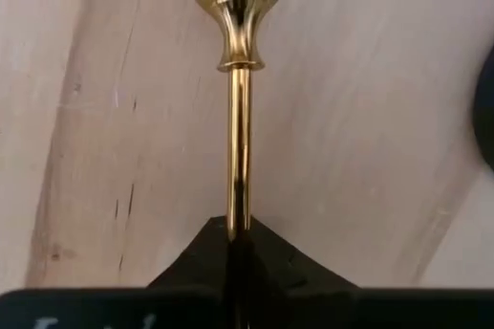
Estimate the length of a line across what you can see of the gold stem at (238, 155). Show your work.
True size ≈ 4.4 cm
Endpoints: (238, 235), (239, 68)
Apparent size = √((239 - 238)² + (235 - 68)²) = 167 px
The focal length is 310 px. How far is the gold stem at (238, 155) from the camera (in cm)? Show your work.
Depth = focal length × true size / apparent size = 310 × 4.4 / 167 = 8.2 cm
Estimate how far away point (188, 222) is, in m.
0.110
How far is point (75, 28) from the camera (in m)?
0.095
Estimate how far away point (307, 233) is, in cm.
10.9
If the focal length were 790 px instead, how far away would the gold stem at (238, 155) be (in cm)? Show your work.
Depth = focal length × true size / apparent size = 790 × 4.4 / 167 = 20.8 cm
